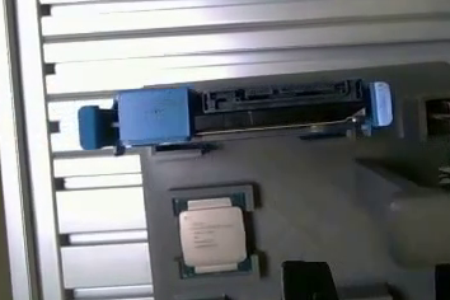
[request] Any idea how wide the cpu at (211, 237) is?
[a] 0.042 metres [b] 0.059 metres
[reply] a
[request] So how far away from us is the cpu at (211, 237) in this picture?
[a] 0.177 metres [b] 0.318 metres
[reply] b
